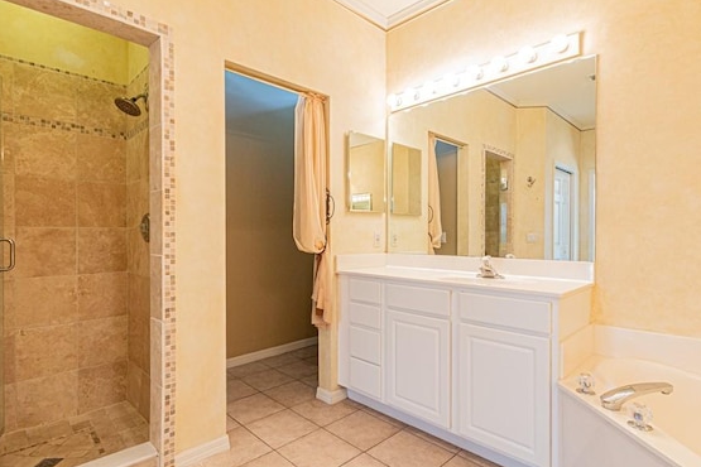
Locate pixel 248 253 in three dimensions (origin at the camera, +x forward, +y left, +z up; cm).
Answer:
(338, 95, -18)

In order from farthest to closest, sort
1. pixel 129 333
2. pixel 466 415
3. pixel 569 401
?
pixel 129 333 > pixel 466 415 > pixel 569 401

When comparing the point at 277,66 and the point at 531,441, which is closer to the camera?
the point at 531,441

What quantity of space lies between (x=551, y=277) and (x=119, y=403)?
2800 mm

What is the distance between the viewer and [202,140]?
1855 mm

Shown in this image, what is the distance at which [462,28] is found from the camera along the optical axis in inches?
99.4

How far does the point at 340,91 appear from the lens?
102 inches

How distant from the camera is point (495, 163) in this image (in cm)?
246

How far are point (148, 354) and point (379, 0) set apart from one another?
2752mm

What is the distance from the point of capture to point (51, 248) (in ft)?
6.99

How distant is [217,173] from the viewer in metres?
1.92

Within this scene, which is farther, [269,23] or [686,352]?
[269,23]

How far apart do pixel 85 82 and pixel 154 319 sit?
163 cm

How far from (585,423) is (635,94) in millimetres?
1531

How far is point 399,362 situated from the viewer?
2.19 meters

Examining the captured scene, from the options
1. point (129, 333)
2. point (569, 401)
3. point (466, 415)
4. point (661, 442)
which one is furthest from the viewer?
point (129, 333)

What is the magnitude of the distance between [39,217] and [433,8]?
286cm

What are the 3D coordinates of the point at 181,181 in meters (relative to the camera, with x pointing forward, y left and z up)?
(1.78, 0.82, 0.25)

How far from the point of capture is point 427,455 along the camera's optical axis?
6.35 ft

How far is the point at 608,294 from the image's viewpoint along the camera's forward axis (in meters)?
1.95

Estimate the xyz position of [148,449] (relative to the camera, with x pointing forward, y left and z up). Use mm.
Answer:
(1706, 965, -1032)

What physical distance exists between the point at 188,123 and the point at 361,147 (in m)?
1.26

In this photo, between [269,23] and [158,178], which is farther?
[269,23]
